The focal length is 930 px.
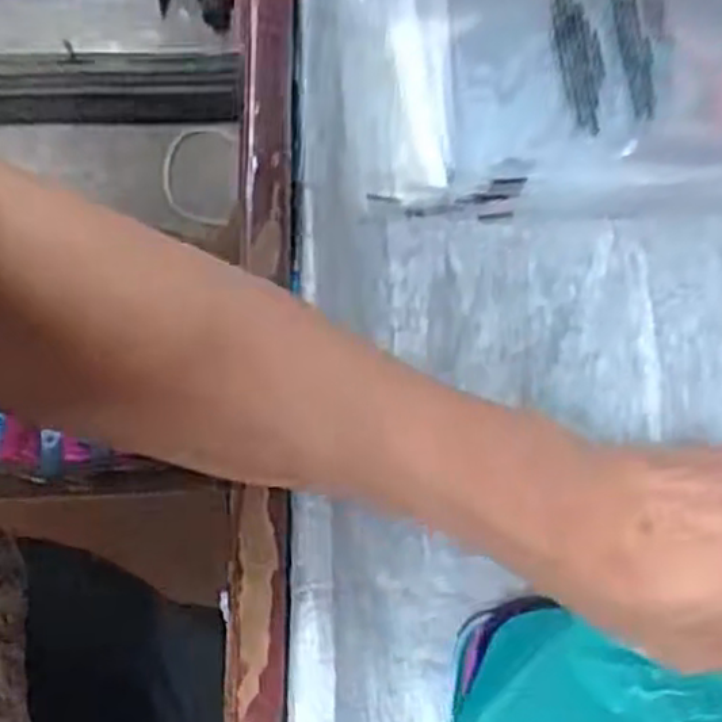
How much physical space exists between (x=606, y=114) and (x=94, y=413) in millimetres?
279

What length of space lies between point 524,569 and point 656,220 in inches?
7.72

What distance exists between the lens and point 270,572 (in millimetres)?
345

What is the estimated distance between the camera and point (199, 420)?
0.304 meters

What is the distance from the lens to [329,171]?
42.9cm

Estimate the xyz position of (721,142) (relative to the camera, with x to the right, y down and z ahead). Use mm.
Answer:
(156, -92, 467)

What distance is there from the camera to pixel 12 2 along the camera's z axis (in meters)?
1.162

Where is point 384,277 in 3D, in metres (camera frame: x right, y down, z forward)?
(0.008, -0.034, 0.418)

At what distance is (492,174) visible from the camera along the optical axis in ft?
1.446

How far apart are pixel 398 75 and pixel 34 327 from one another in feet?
0.738

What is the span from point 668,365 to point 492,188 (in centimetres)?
10.6

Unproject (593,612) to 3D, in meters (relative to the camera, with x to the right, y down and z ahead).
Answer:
(0.077, 0.086, 0.319)

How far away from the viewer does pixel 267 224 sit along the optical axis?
404 mm

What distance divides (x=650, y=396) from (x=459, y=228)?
0.107 meters

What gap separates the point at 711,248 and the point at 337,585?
0.735 feet

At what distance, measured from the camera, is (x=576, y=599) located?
318 millimetres

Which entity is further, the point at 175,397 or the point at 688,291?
the point at 688,291

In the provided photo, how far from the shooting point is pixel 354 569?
13.94 inches

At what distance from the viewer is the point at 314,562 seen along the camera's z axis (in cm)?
34.9
